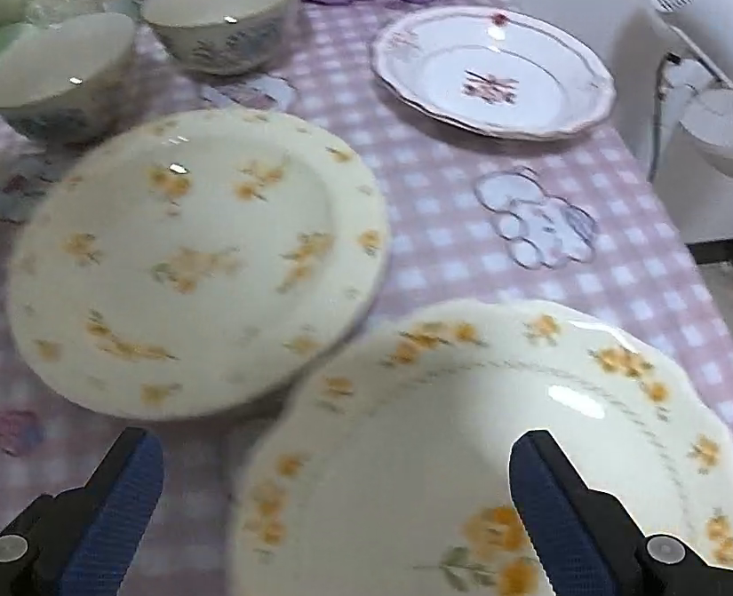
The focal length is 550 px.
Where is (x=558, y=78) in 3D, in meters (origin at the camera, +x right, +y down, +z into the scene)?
(0.151, -0.169, 0.383)

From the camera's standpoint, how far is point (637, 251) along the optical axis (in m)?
0.299

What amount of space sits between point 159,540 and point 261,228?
6.81 inches

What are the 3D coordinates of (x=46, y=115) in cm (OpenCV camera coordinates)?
(-20.6, -11.9, 29.8)

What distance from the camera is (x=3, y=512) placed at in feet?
0.692

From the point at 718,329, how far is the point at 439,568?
0.205m

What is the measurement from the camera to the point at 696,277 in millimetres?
288

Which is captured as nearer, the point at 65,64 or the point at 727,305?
the point at 65,64

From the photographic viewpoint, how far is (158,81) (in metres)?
0.405

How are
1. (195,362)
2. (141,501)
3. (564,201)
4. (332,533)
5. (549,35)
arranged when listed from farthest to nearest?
(549,35), (564,201), (195,362), (332,533), (141,501)

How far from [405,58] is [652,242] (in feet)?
0.716

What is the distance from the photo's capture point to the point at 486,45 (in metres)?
0.408

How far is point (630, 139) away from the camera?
815mm

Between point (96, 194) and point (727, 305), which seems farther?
point (727, 305)

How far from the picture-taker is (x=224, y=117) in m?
0.320

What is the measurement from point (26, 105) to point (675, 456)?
1.345ft

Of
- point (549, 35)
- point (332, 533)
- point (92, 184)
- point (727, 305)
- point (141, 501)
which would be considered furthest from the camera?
point (727, 305)

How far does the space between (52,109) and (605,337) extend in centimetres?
34.4

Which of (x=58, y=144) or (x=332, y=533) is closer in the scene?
(x=332, y=533)

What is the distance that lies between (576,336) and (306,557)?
5.81 inches

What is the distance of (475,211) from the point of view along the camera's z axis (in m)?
0.316

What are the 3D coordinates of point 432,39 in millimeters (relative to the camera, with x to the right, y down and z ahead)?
(54, -204, 398)

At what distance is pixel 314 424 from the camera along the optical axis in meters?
0.212
